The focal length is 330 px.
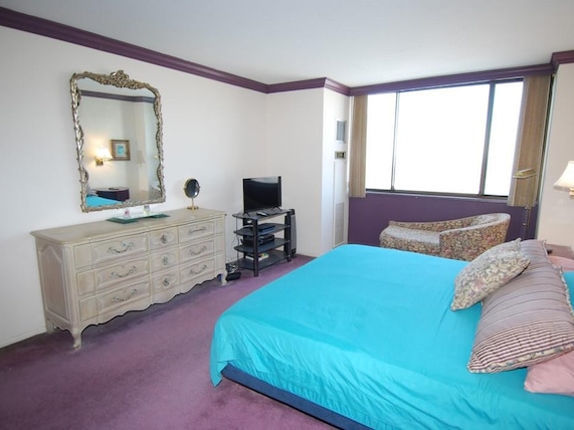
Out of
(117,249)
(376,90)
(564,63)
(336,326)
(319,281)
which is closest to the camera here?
(336,326)

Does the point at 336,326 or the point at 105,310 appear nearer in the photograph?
the point at 336,326

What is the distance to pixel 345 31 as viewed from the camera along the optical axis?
2900 millimetres

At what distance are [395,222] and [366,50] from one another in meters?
2.53

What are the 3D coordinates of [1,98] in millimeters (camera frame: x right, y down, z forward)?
(-2190, -891, 2604)

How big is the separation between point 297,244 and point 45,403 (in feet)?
11.8

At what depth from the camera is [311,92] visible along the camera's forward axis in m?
4.74

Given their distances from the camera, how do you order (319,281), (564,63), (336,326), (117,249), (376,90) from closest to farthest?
(336,326) < (319,281) < (117,249) < (564,63) < (376,90)

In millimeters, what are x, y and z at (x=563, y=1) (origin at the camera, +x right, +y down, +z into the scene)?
(1969, -1521, 2308)

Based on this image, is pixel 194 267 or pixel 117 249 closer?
pixel 117 249

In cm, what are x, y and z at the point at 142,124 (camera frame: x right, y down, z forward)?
(-154, -97, 359)

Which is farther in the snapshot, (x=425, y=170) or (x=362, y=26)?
(x=425, y=170)

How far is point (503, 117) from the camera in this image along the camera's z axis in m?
4.34

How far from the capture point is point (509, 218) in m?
3.82

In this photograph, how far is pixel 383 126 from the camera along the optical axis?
17.3ft

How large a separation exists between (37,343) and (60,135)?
1775 mm

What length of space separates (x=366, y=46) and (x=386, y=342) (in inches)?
113

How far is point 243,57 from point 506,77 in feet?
10.8

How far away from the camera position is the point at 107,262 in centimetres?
283

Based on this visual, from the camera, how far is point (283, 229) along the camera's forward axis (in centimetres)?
491

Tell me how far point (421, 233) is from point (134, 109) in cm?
388

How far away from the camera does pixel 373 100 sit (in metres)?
5.26

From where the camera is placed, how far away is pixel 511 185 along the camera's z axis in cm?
421
